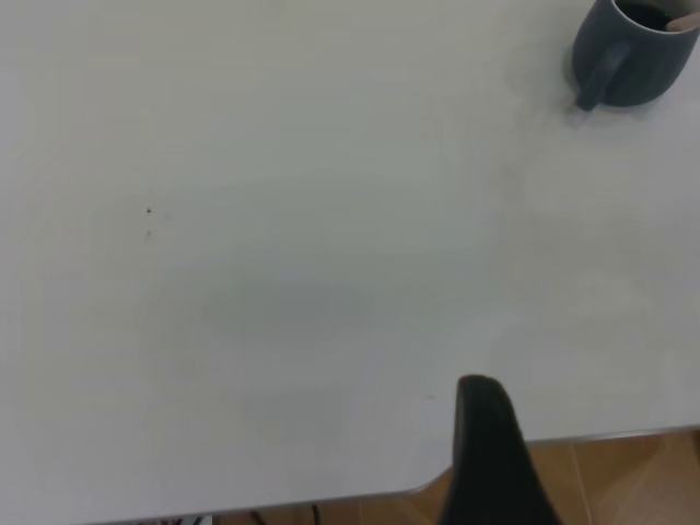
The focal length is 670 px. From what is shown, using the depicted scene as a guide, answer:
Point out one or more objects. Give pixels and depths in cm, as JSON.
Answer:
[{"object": "cup", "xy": [634, 55], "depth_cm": 51.3}]

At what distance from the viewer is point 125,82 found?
59.2cm

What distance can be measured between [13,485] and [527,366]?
360 millimetres

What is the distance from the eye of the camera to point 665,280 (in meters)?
0.522

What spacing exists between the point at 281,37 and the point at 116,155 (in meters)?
0.187

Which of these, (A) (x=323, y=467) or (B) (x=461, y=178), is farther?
(B) (x=461, y=178)

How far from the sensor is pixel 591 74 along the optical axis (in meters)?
0.563

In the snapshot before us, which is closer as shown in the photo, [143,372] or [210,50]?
[143,372]

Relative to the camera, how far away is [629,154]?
57.3 centimetres

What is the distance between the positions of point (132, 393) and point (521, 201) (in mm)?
334

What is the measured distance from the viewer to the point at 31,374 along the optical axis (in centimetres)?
47.7

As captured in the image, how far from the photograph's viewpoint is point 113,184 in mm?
547

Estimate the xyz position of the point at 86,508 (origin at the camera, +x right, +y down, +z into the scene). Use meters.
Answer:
(-0.176, 0.155, 0.440)

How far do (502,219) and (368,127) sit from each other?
14.1cm

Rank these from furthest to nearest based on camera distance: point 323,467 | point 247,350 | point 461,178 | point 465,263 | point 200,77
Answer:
point 200,77
point 461,178
point 465,263
point 247,350
point 323,467

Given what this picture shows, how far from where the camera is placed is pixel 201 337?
1.614 ft

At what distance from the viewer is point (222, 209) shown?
1.770 ft

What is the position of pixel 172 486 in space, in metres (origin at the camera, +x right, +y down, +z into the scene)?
(-0.123, 0.143, 0.447)
